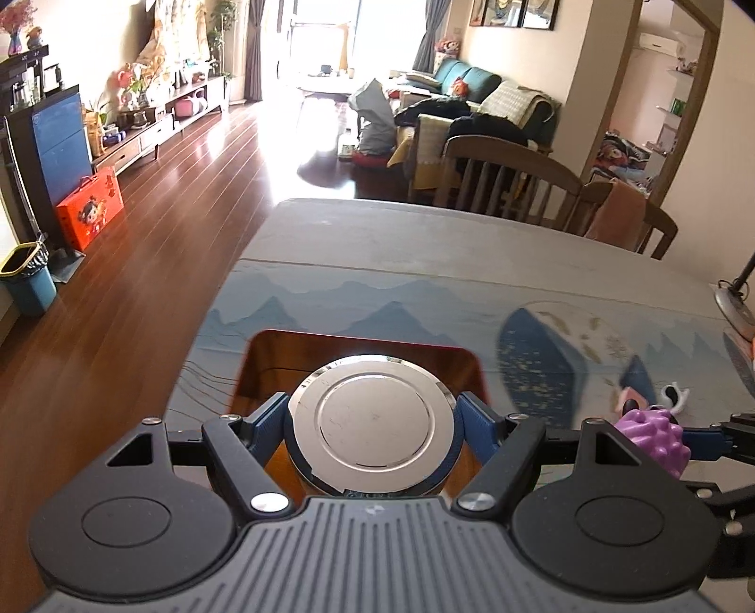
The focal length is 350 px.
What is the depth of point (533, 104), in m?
1.628
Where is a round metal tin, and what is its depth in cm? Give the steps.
Position in the image: (371, 421)
Edges: (292, 430), (454, 419)
Apparent span = √((454 - 292)² + (430 - 419)²) = 162 px
Physical span ≈ 6.3 cm
Depth = focal length · physical span / apparent span = 350 · 6.3 / 162 = 13.6 cm
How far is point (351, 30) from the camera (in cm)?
338.4
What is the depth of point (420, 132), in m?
1.700
